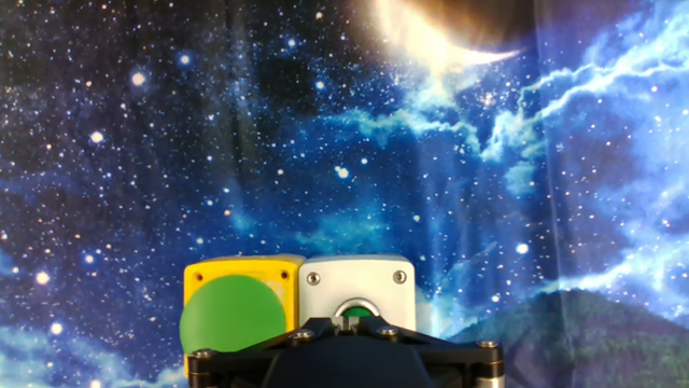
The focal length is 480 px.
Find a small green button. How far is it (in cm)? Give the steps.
Pixel: (233, 314)
Endpoints: (180, 326), (278, 301)
Size in the image = √((278 - 180)² + (326 - 301)²) = 101 px
Physical size ≈ 5.8 cm
Distance = focal length · physical size / size in the image = 480 · 5.8 / 101 = 27.6 cm
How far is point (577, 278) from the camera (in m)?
0.359
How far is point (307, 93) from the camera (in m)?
0.368
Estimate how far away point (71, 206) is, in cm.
36.8
